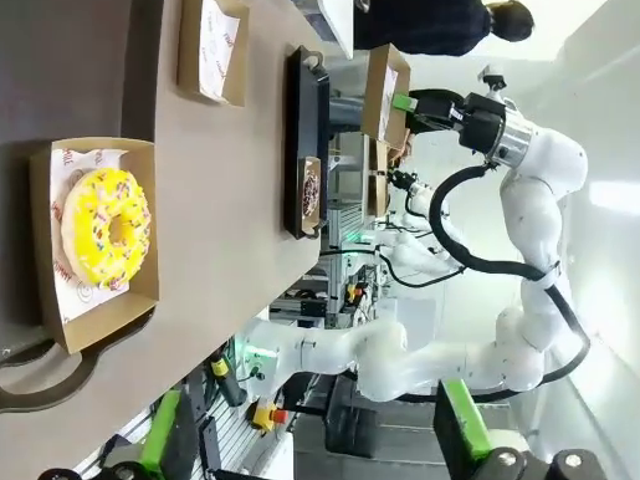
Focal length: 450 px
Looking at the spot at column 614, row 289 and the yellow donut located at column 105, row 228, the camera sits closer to the yellow donut located at column 105, row 228.
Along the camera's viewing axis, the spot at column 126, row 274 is 0.33 m out.
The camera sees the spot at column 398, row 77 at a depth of 0.66 m.
